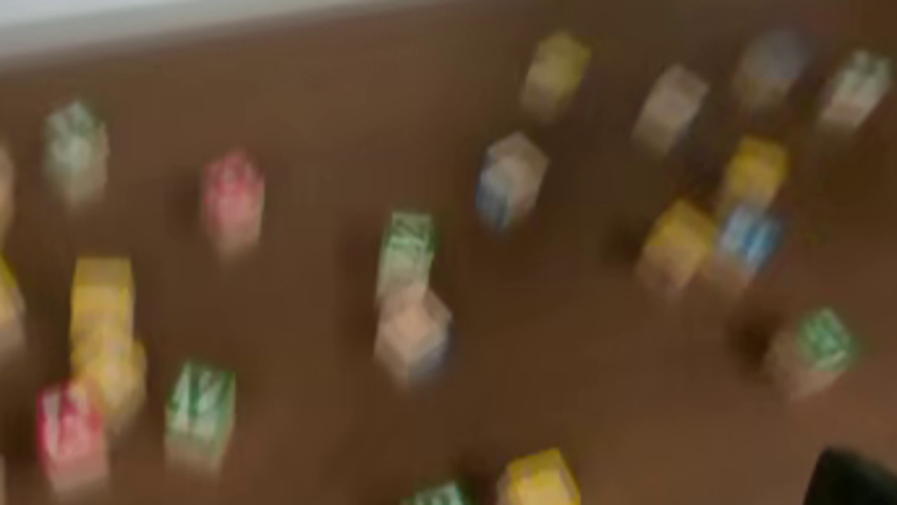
depth order the cube at [513, 171] vs the block at [205, 393] - farther:
The cube.
est. length of the block at [205, 393]:
2.2 inches.
distance the cube at [513, 171] to the block at [205, 393]:
9.7 inches.
the block at [205, 393] physical width:
1.5 inches.
